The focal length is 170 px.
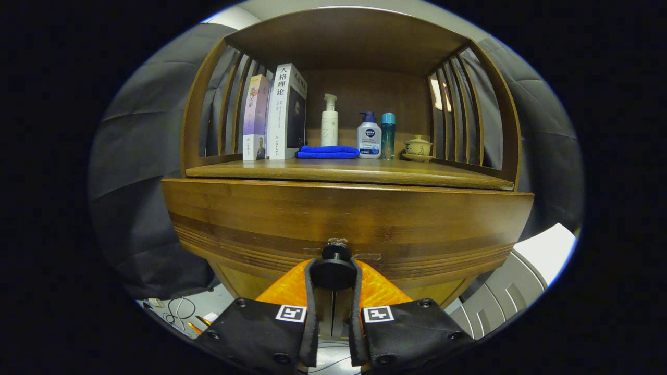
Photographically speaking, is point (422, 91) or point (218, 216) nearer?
point (218, 216)

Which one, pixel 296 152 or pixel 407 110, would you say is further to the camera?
pixel 407 110

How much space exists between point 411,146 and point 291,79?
0.35 metres

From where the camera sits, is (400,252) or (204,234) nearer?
(400,252)

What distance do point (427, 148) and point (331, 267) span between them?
424 millimetres

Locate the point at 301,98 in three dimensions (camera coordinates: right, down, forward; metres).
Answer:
(-0.095, -0.288, 0.374)

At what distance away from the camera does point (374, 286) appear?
9.6 centimetres

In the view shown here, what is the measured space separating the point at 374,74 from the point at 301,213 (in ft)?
1.89

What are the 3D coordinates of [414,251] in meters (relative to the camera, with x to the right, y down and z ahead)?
(0.084, 0.072, 0.164)

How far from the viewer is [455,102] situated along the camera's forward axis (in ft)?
0.95

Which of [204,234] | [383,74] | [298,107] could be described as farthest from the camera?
[383,74]

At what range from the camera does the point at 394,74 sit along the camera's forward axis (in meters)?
0.42

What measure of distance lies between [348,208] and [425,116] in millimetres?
507

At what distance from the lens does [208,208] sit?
17.3 centimetres

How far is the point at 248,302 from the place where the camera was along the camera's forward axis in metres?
0.06

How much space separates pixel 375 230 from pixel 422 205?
0.177 feet

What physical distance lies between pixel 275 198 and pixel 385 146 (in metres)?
0.35

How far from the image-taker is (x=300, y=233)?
168 mm

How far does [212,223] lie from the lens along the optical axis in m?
0.18

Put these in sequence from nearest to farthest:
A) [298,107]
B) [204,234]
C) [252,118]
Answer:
[204,234] → [252,118] → [298,107]

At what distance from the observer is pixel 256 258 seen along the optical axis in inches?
7.20

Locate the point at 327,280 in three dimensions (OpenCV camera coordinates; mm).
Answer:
(-8, 76, 116)

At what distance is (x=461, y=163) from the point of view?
0.32 metres
